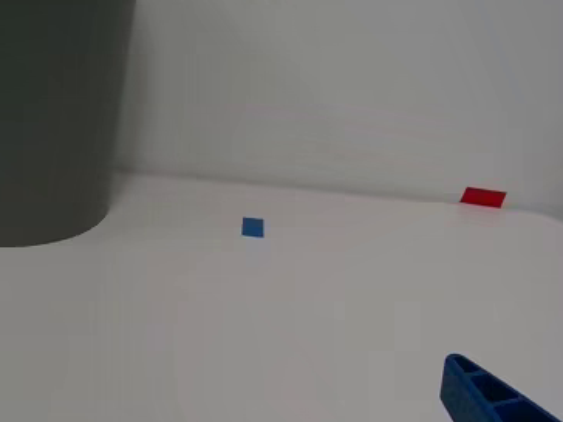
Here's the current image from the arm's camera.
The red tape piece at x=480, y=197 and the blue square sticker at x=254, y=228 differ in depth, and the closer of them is the blue square sticker.
